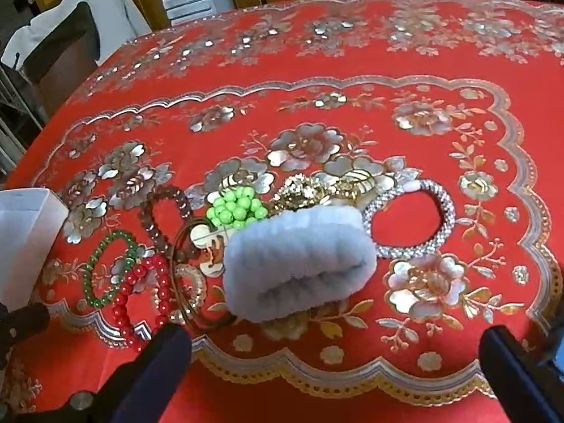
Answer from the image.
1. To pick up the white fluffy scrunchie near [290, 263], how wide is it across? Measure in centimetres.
Around 5.4 centimetres across.
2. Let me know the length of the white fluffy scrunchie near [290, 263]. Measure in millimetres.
Probably 81 millimetres.
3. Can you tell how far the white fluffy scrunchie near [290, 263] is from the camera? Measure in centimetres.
Depth: 17.2 centimetres.
